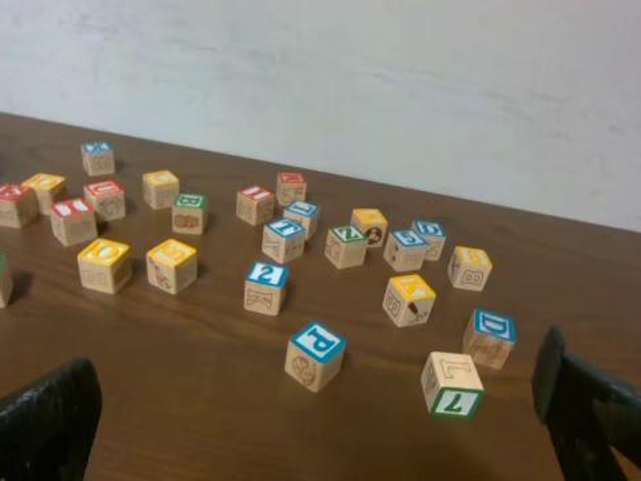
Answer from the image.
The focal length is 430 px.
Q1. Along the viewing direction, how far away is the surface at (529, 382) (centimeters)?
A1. About 34.2 centimeters

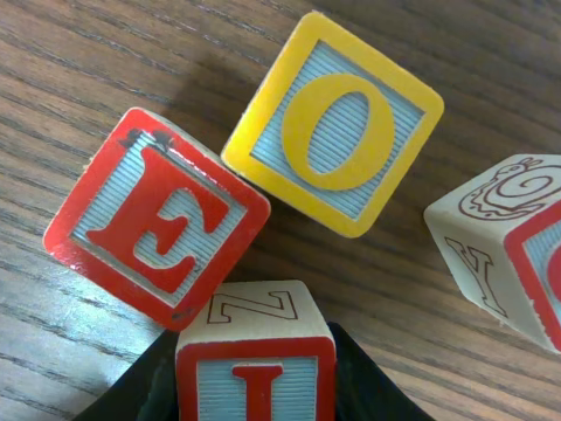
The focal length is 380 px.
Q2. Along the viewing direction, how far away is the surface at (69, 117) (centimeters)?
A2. About 8.7 centimeters

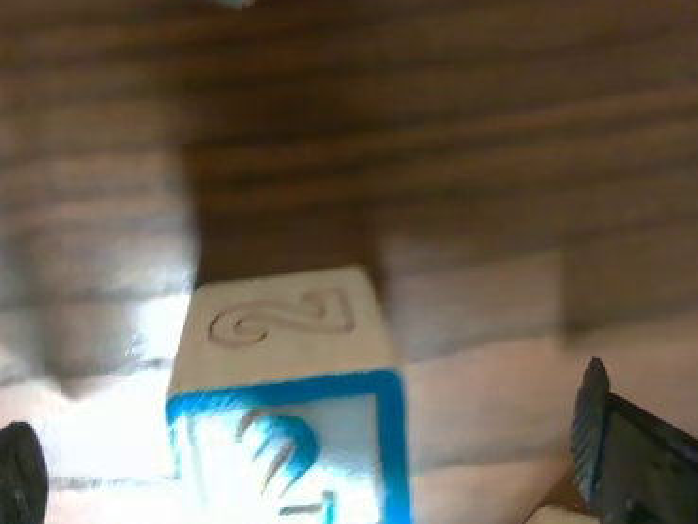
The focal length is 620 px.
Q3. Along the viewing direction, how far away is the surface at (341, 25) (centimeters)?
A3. About 8.8 centimeters

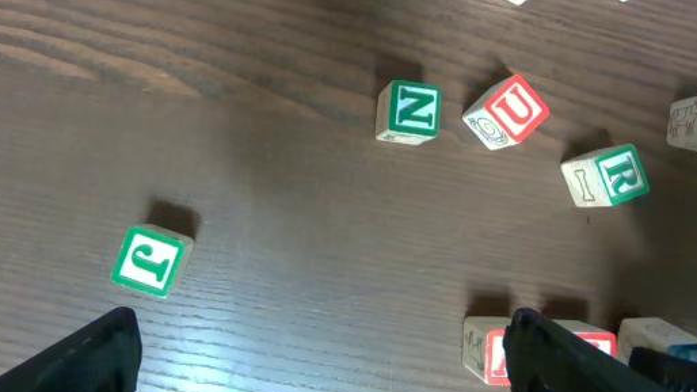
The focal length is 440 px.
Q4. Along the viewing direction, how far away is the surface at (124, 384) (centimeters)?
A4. About 8.9 centimeters

